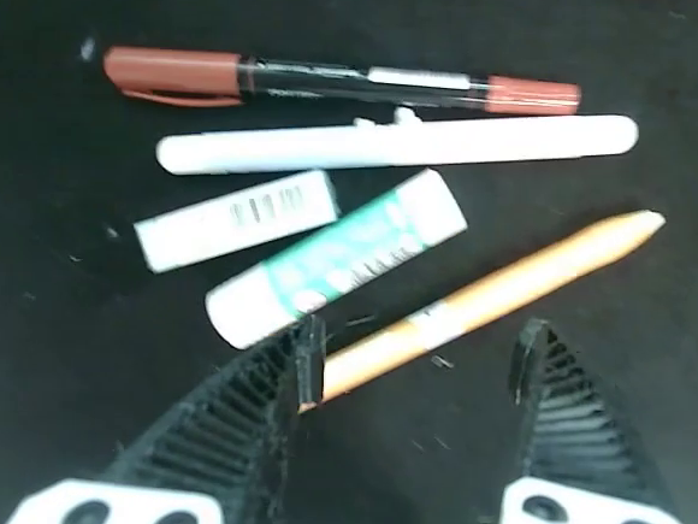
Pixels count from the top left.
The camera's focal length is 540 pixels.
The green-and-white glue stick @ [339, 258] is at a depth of 17.1 centimetres.
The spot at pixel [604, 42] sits 16.8 centimetres from the camera.
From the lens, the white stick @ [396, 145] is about 16.7 centimetres away.
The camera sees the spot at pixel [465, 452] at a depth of 19.1 centimetres.
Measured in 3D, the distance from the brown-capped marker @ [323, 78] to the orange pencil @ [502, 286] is 8.7 centimetres.
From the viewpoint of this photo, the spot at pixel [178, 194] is 18.4 centimetres away.
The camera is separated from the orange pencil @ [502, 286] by 17.6 centimetres.
